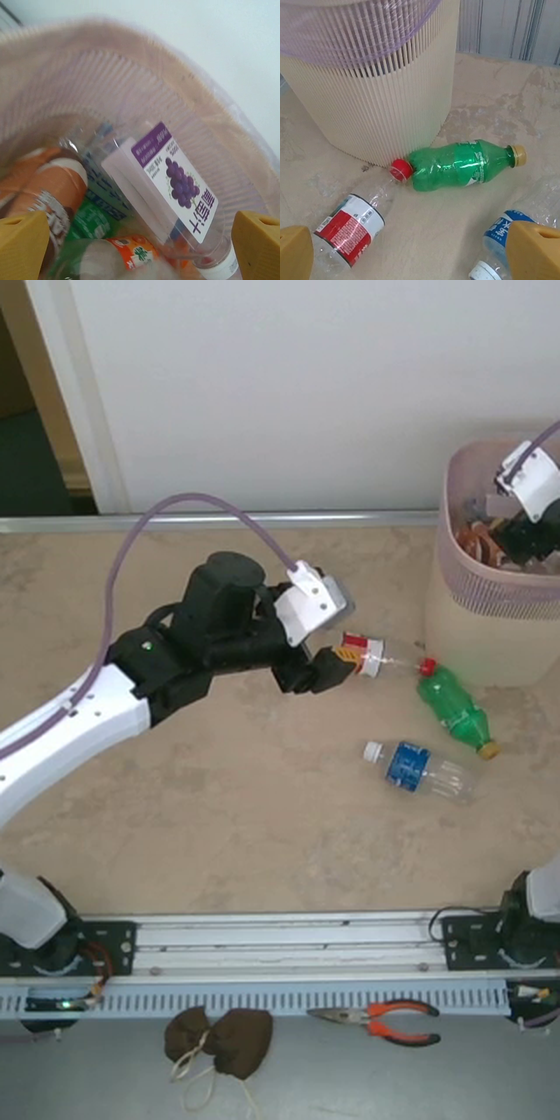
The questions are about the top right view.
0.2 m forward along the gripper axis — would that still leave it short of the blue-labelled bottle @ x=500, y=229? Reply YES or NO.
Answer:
NO
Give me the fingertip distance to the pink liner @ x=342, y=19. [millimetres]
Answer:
202 mm
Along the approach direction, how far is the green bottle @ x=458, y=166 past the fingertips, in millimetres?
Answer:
252 mm
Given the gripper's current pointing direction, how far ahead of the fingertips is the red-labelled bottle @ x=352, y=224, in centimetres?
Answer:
18.4 cm
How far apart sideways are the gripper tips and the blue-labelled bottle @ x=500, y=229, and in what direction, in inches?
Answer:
Right: 4.1 in
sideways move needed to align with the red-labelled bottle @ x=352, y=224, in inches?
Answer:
Left: 2.5 in
